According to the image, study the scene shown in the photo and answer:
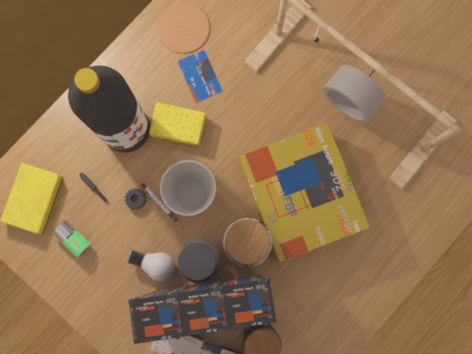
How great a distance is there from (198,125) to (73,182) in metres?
0.24

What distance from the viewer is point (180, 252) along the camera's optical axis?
97.3 cm

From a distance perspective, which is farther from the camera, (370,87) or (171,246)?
(171,246)

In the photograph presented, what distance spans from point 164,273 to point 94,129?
10.85 inches

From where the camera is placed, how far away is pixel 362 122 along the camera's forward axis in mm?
1089

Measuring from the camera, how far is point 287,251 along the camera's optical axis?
3.485 feet

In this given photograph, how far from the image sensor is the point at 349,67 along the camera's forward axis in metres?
1.05

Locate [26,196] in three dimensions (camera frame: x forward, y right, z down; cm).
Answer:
(110.6, -36.1, 3.4)

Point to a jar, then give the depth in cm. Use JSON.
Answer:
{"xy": [247, 243], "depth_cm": 100.0}

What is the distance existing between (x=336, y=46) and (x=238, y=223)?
15.70 inches

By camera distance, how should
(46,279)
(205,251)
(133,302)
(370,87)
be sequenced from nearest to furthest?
(133,302) < (205,251) < (370,87) < (46,279)

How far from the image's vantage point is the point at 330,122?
45.49 inches

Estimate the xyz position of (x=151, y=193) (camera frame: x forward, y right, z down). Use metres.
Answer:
(1.131, -0.149, 0.029)

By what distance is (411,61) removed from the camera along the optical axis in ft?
3.84

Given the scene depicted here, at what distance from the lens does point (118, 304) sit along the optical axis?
43.75 inches

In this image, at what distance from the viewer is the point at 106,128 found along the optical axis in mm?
947

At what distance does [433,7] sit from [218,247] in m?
0.59

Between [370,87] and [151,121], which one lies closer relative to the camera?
[370,87]
